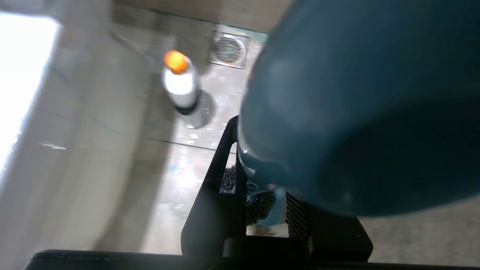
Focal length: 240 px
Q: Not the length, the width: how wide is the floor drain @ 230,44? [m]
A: 0.096 m
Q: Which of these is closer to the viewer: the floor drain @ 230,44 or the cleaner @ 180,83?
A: the cleaner
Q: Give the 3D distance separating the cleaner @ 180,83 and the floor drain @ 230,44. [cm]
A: 33.3 cm
